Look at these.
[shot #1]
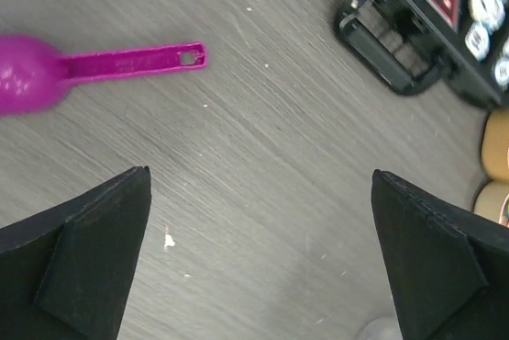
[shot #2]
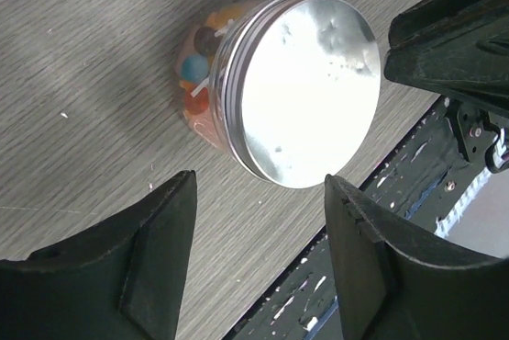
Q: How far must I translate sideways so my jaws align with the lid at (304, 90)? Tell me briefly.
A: About 1.8 centimetres right, I think.
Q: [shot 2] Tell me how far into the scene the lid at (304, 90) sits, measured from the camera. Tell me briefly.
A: I'd estimate 16.1 centimetres.
